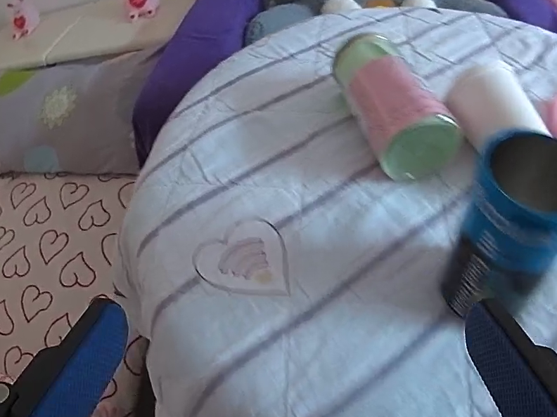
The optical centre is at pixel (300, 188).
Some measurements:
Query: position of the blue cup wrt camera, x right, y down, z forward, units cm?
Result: [13.2, 0.3, 21.0]
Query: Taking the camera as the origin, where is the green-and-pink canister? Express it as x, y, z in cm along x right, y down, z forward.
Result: [8.7, -3.3, 30.5]
